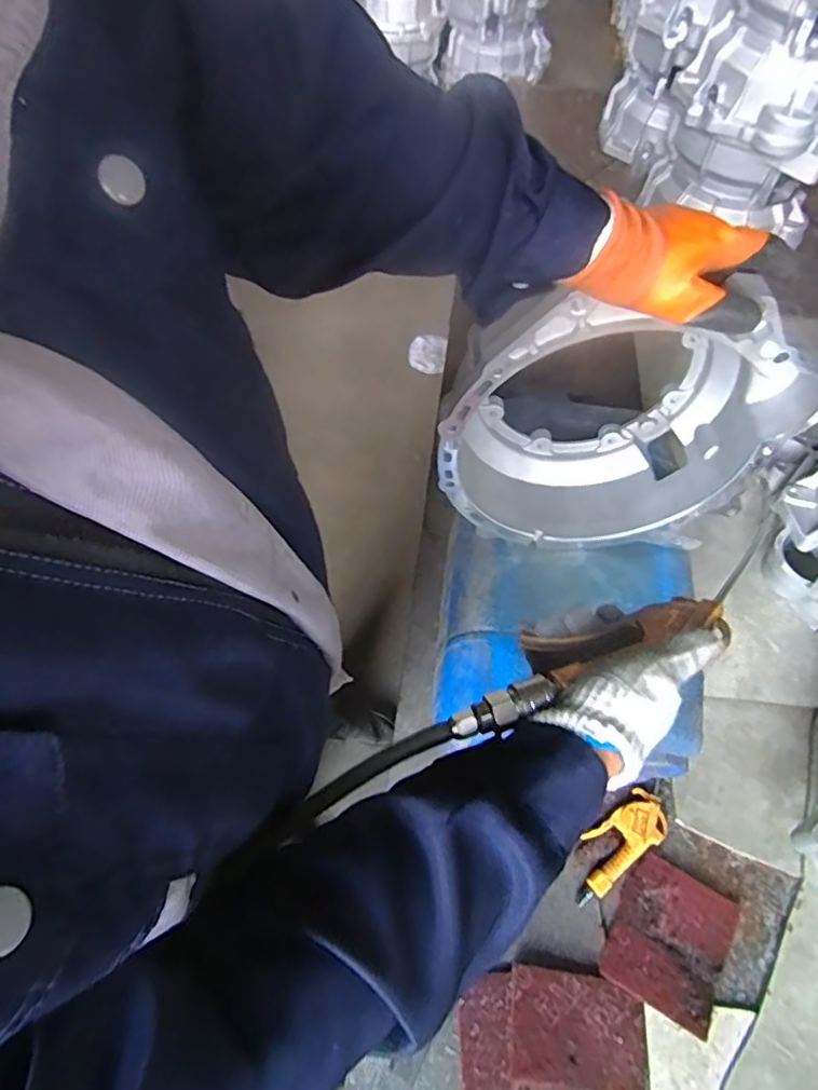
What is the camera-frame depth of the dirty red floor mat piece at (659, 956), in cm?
74.8
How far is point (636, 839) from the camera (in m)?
0.781
